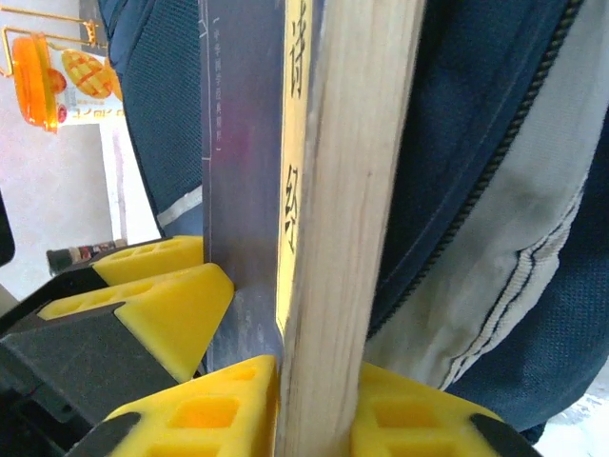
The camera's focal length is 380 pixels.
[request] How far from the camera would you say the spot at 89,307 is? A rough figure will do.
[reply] 0.12 meters
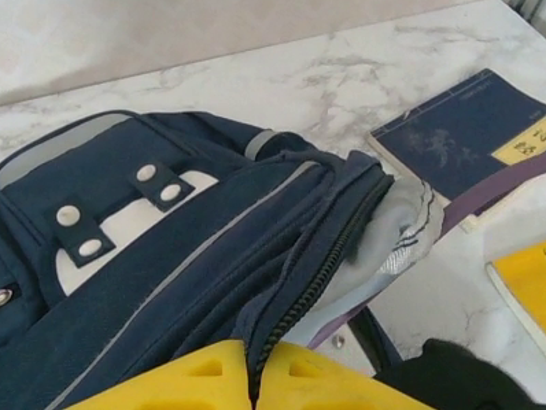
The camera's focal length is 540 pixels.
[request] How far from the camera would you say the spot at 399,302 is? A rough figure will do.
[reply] 0.42 meters
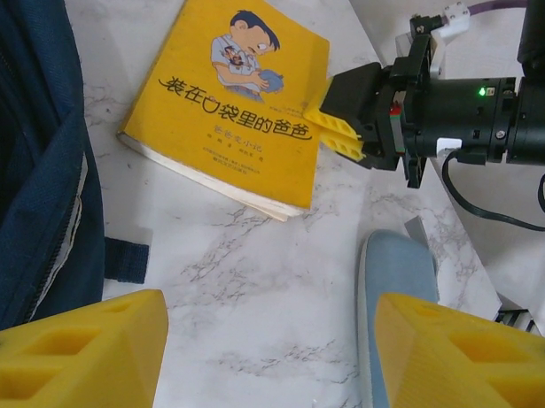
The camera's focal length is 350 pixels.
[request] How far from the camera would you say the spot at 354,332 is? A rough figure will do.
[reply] 0.29 meters
